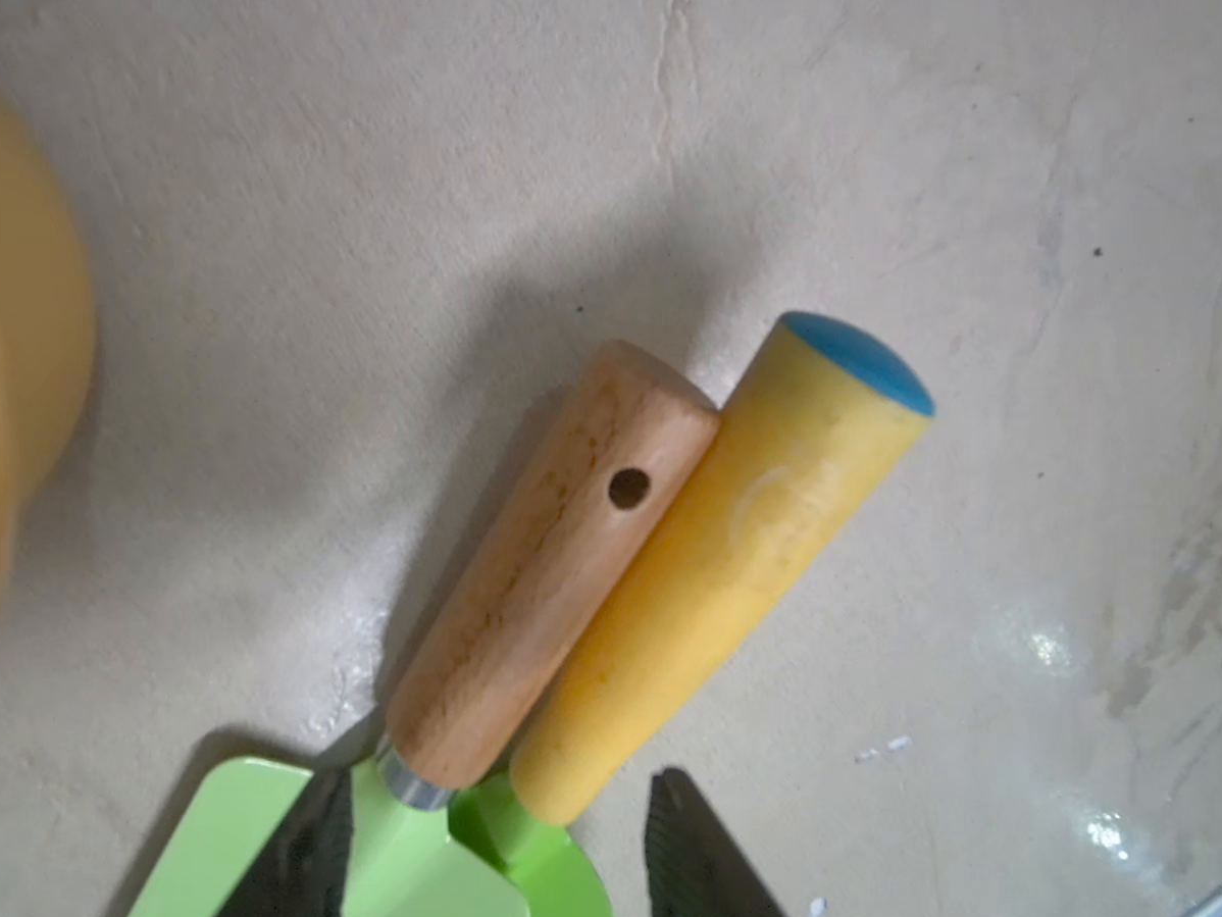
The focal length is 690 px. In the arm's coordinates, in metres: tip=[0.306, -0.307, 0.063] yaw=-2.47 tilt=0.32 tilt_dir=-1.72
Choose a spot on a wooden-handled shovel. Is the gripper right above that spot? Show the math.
Wooden-handled shovel: pixel (547, 551)
Spot straight below the gripper: (493, 710)
Gap right in the image ≈ 0.008 m
Gap up in the image ≈ 0.027 m
Image right, in the arm's axes = (cos(yaw), sin(yaw)) = (cos(-2.47), sin(-2.47)) = (-0.783, -0.622)
Image up, in the arm's axes = (-sin(yaw), cos(yaw)) = (0.622, -0.783)
Move = gap right * image right + gap up * image up = 0.008 * (-0.783, -0.622) + 0.027 * (0.622, -0.783) = (0.011, -0.026) m
New position = tip + move = (0.306, -0.307) + (0.011, -0.026) = (0.317, -0.333) m
Distance to move = sqrt(0.011^2 + (-0.026)^2) = 0.028 m
Lined up (within 0.02 m)? 0.028 >= 0.02, so no
